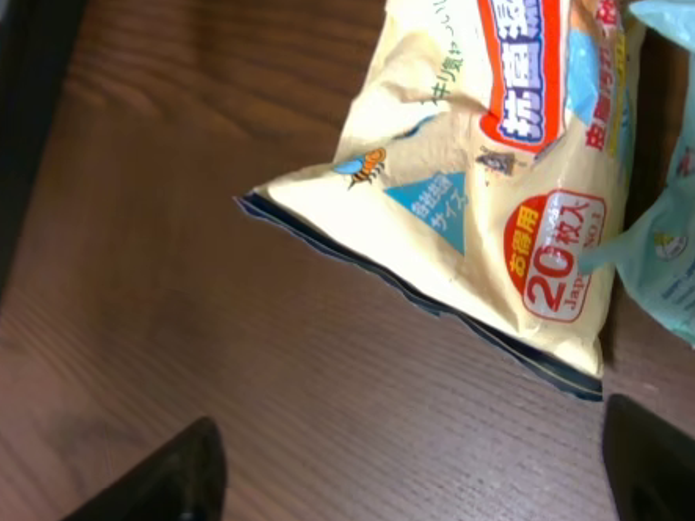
The 3D distance between pixel (72, 482) and pixel (251, 474) comes to 152 mm.
The distance separating pixel (372, 236) and pixel (372, 416) is roughly 92 mm.
Of pixel (251, 474) and pixel (372, 416), the camera is farther from pixel (251, 474).
